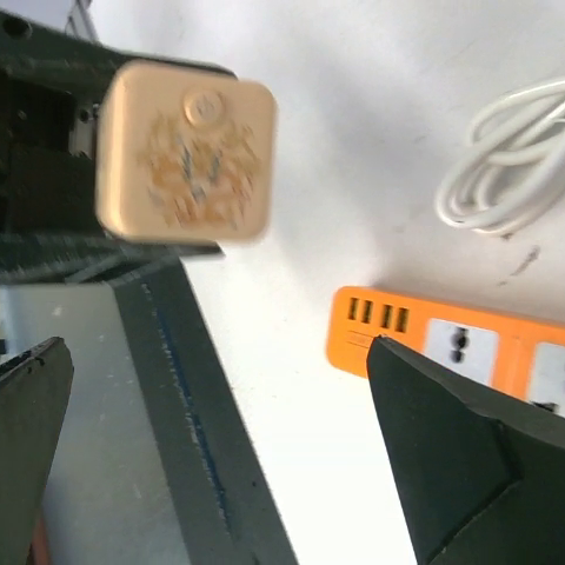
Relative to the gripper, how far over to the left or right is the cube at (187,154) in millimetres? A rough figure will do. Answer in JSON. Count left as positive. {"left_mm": 10}
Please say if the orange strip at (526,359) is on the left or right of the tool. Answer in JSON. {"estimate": "right"}
